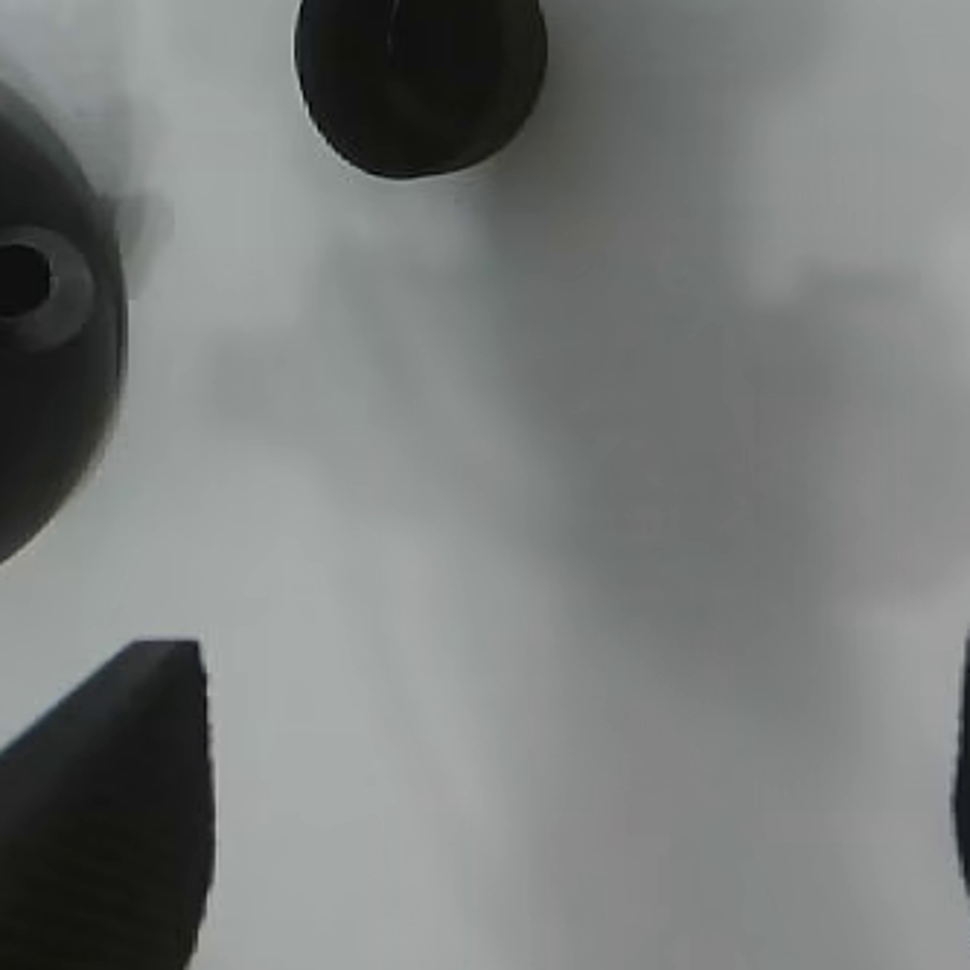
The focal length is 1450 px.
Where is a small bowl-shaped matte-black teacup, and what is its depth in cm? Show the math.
Location: (420, 36)
Edge pixels: (295, 43), (546, 43)
Span in the image = 546 - 295 = 251 px
Actual span ≈ 4.9 cm
Depth = focal length × actual span / span in the image = 1450 × 4.9 / 251 = 28.3 cm
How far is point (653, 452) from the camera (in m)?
0.29
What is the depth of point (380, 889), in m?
0.34
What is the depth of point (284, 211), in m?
0.33
